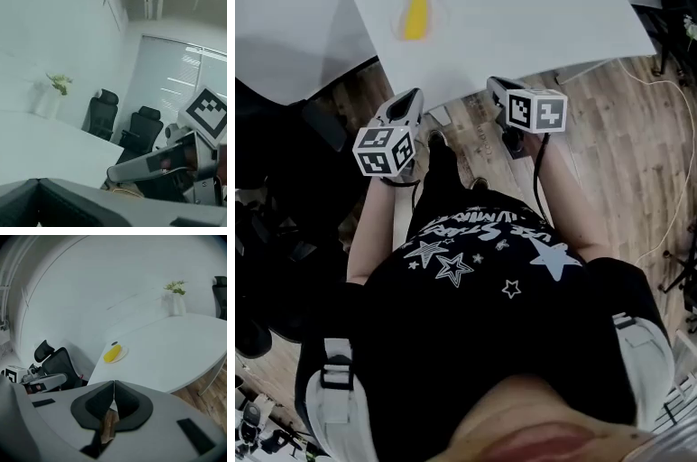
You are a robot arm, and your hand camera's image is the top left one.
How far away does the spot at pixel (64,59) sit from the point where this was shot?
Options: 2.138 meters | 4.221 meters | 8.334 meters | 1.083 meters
1.083 meters
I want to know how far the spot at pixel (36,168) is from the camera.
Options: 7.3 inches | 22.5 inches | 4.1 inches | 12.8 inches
12.8 inches
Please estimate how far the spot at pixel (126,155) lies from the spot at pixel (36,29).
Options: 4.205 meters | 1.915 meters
1.915 meters
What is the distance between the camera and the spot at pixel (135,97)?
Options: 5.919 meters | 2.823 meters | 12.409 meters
2.823 meters
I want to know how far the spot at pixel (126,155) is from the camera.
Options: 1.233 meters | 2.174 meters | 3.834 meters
2.174 meters
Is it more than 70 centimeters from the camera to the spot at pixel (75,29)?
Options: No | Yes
Yes
